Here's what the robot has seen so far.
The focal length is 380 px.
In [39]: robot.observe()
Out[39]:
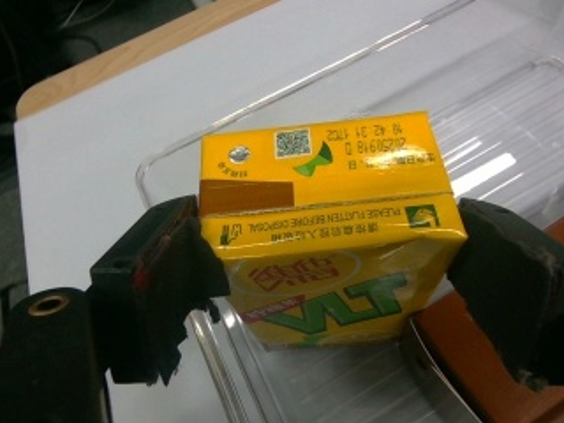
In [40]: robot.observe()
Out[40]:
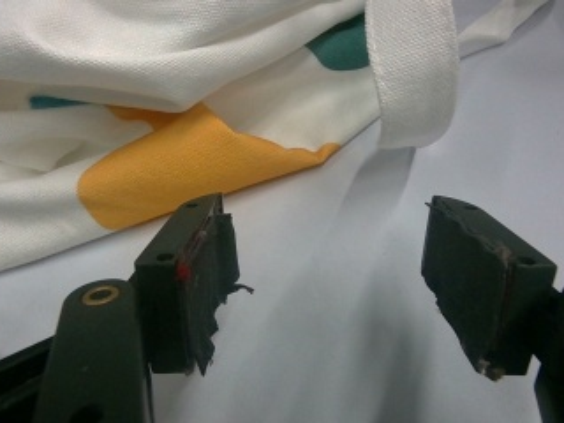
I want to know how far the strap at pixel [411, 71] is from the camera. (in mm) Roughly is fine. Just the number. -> 99
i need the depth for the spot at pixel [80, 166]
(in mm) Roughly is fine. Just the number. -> 137
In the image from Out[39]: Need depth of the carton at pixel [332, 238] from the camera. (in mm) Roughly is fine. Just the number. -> 96
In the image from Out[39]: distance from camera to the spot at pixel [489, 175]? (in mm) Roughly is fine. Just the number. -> 214
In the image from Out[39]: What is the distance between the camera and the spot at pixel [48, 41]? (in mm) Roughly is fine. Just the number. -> 1448
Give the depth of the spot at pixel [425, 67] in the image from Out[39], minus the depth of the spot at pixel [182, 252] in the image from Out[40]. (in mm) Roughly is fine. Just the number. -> 192
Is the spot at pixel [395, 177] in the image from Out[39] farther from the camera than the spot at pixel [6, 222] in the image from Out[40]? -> No.
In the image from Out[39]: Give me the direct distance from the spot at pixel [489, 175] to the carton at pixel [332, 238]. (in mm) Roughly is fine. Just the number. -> 160
